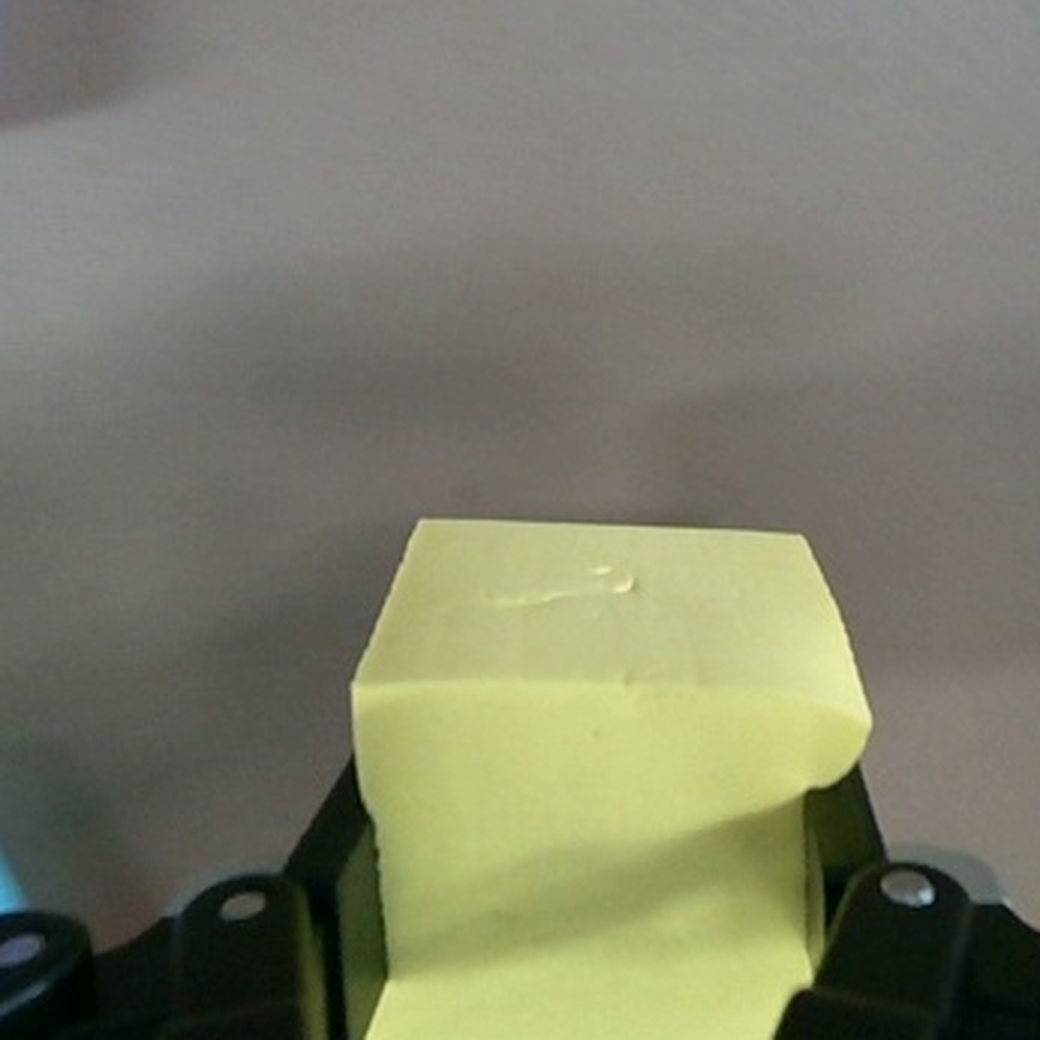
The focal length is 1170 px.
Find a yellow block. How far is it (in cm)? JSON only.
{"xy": [602, 716], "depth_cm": 13.4}
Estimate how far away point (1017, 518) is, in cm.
24.8
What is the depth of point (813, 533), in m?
0.247
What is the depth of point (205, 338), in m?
0.237
